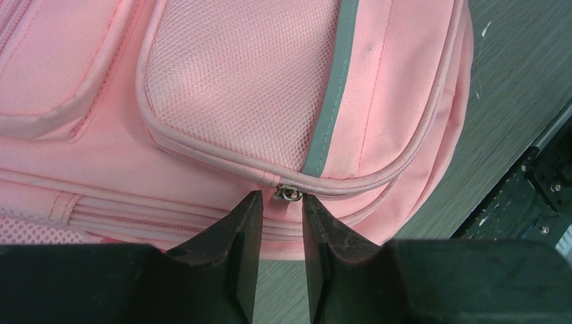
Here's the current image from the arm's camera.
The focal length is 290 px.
Query: Tell me the distance between the camera and the spot at pixel <278, 202>. (in mm) Just the number.
Result: 155
Query: Tell me the distance between the camera and the spot at pixel <318, 228>. (in mm) Just the number.
Result: 95
Query: Tell me the distance between the camera and the spot at pixel <278, 252>. (in mm) Just the number.
Result: 175
Query: Tell me the distance between the camera and the spot at pixel <412, 210>. (in mm) Just the number.
Result: 208
Query: Tell me the distance between the camera and the spot at pixel <307, 138>. (in mm) Just the number.
Result: 140
